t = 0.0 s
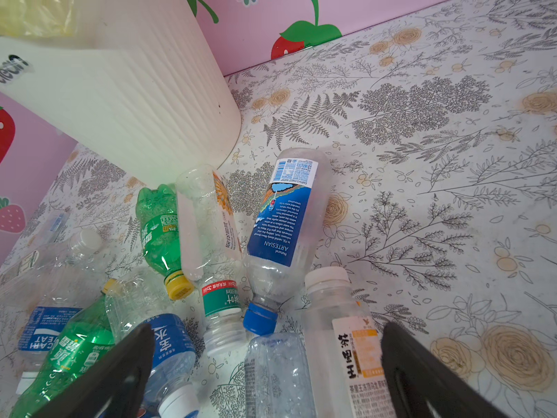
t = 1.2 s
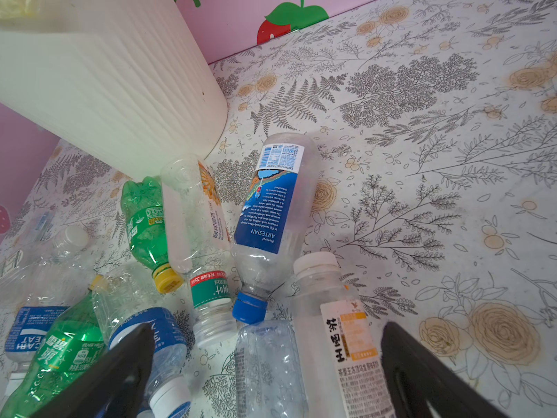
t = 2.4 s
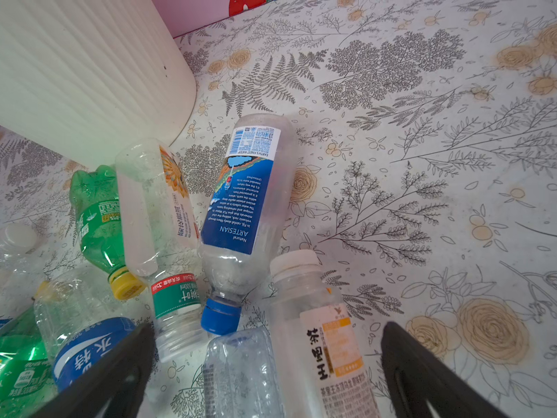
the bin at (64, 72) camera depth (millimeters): 208
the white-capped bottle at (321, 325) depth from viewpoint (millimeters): 151
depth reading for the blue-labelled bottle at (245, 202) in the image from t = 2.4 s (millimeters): 185
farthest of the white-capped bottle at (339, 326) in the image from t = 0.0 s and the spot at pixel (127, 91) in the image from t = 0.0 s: spot at pixel (127, 91) in the image from t = 0.0 s
